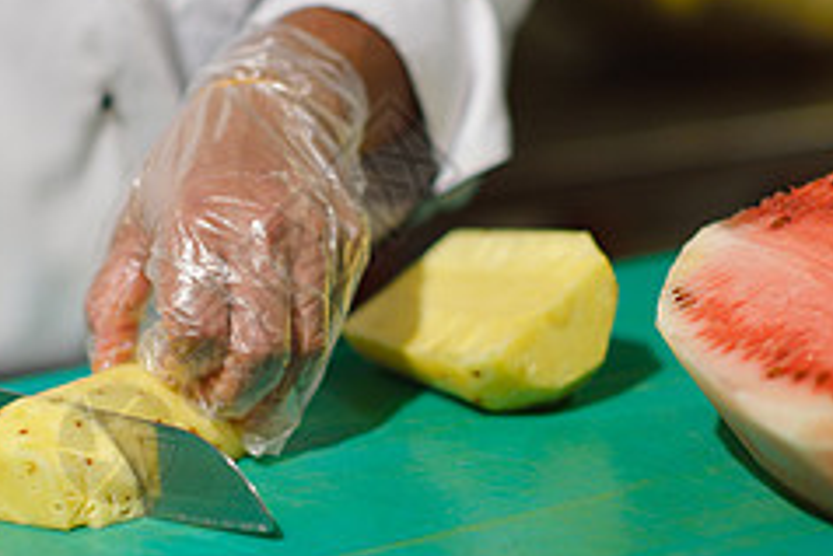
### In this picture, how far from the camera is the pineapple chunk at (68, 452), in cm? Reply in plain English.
From the viewpoint of this photo, the pineapple chunk at (68, 452) is 103.2 cm away.

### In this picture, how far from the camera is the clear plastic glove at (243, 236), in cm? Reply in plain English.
From the viewpoint of this photo, the clear plastic glove at (243, 236) is 109.6 cm away.

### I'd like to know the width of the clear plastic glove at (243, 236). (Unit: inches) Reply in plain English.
The clear plastic glove at (243, 236) has a width of 4.3 in.

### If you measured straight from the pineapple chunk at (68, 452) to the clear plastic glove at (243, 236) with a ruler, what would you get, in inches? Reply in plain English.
Taking depth into account, the pineapple chunk at (68, 452) and the clear plastic glove at (243, 236) are 5.3 in apart.

